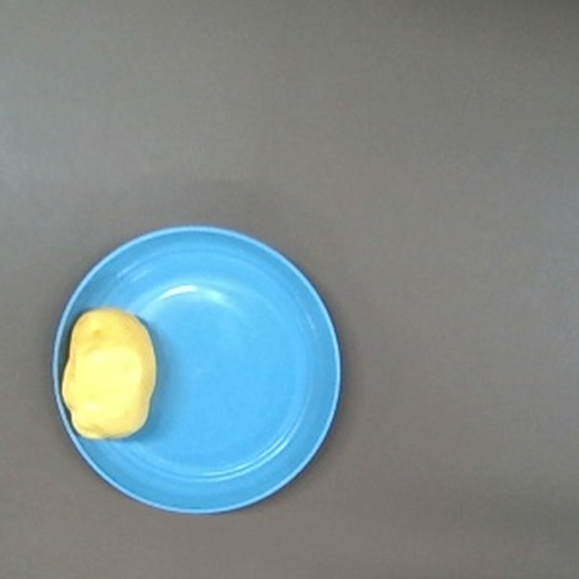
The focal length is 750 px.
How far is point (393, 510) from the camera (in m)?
0.546
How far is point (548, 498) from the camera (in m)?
0.537
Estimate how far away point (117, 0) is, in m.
0.515
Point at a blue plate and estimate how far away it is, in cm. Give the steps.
Pixel: (247, 356)
Edges: (196, 226), (196, 511)
Size in pixels = 511 - 226 = 285 px
Physical size ~ 20.2 cm
Depth = focal length * physical size / size in pixels = 750 * 20.2 / 285 = 53.2 cm
